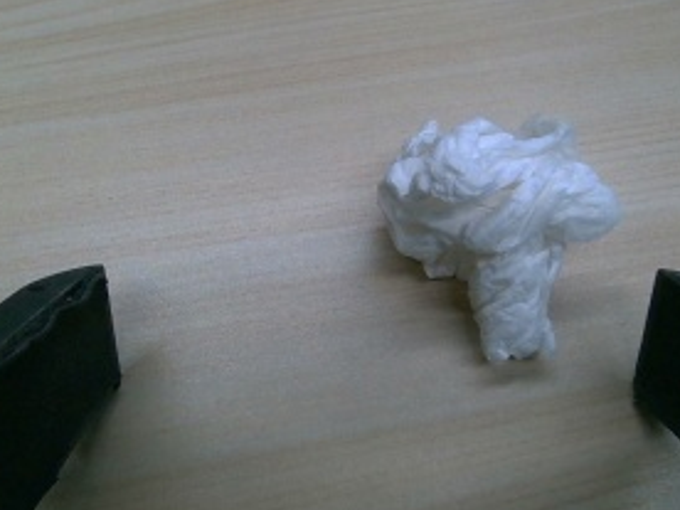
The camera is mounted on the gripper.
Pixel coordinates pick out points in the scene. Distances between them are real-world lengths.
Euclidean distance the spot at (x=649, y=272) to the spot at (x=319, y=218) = 66 millimeters
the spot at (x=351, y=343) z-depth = 97 millimeters
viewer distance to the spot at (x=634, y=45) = 136 millimeters
